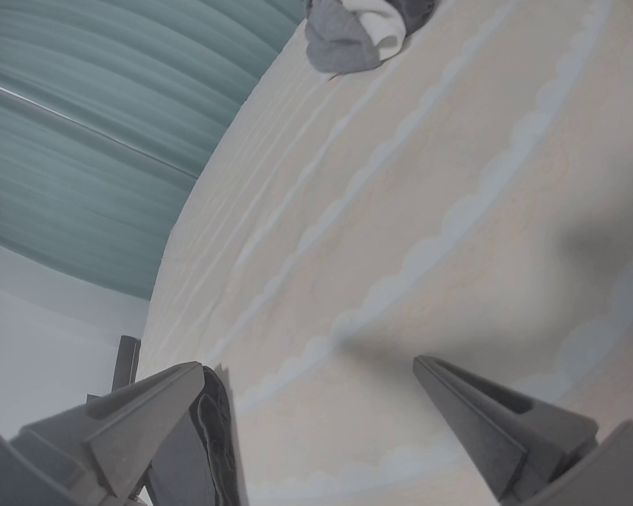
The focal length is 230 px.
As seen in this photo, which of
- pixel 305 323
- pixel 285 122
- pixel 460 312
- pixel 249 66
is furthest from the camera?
pixel 249 66

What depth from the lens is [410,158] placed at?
13.4 cm

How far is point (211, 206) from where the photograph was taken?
54.7 cm

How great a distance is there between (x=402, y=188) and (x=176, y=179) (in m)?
1.748

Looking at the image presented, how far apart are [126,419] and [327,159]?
217 mm

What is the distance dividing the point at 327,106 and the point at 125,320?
8.735 ft

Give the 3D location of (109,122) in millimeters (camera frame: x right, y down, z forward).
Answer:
(-1306, -832, 1009)

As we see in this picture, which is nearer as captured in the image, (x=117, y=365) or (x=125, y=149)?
(x=125, y=149)

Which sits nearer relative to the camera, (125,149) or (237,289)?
(237,289)

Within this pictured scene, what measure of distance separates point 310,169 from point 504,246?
0.181 metres

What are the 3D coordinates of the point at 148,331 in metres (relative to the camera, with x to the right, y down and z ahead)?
(-0.694, 0.331, 0.795)

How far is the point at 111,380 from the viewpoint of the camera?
161.9 cm

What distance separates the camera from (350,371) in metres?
0.117

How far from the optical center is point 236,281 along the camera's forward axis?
10.32 inches

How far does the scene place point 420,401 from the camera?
86mm

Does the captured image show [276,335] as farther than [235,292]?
No

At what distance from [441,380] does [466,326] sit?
0.090ft

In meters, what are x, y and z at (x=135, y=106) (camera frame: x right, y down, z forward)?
(-1.106, -0.904, 1.020)

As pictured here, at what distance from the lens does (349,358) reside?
0.121 m

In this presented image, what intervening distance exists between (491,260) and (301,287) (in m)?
0.123

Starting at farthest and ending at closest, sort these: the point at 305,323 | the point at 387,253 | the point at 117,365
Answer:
the point at 117,365 > the point at 305,323 > the point at 387,253

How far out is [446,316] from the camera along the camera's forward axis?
0.092m

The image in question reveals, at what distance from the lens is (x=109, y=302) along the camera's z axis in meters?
1.812
